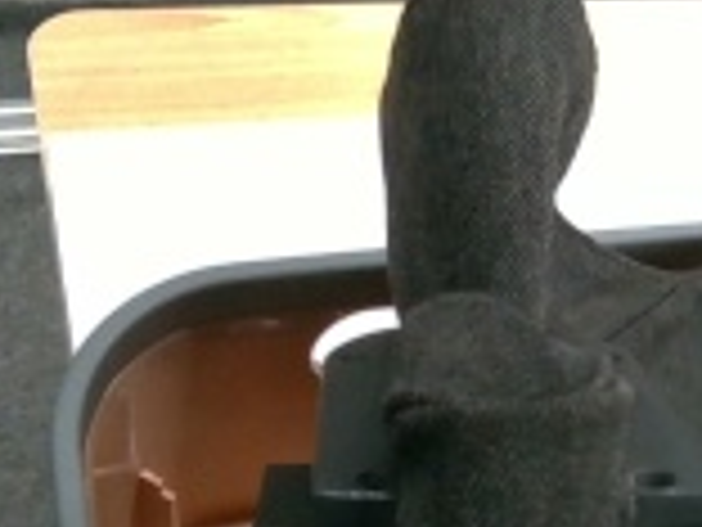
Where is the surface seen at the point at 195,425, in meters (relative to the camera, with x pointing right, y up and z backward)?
(-0.034, -0.036, -0.212)

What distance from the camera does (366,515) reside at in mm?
80

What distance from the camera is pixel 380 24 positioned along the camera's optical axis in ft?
1.444

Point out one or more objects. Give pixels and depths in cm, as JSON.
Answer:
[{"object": "open bin", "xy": [92, 376], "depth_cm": 17.2}]

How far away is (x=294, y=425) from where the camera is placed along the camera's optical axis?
0.222m

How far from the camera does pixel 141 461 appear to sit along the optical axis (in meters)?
0.206

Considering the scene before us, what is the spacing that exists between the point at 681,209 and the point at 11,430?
2.470 ft

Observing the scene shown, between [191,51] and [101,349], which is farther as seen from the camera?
[191,51]

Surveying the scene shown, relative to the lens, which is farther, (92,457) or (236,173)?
(236,173)

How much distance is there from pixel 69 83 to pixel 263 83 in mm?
75

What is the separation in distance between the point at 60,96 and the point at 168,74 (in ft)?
0.142

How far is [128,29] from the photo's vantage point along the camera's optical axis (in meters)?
0.412

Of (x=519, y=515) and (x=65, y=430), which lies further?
(x=65, y=430)

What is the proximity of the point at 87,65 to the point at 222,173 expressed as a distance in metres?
0.097

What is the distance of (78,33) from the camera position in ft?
1.330

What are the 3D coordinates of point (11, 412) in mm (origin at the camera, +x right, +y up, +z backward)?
(-332, -146, -951)

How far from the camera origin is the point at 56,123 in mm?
369

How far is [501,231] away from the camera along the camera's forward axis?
0.332ft
